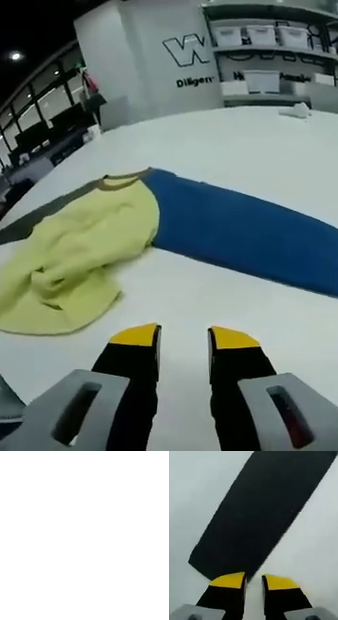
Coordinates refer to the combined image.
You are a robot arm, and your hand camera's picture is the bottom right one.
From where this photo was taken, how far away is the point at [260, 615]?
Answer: I'd estimate 14.8 centimetres.
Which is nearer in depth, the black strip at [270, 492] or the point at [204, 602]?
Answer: Pretty sure it's the point at [204, 602].
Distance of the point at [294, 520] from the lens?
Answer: It's 16.5 centimetres away.
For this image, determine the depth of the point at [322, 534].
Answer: Roughly 15.0 centimetres from the viewpoint.
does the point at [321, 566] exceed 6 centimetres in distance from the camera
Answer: Yes
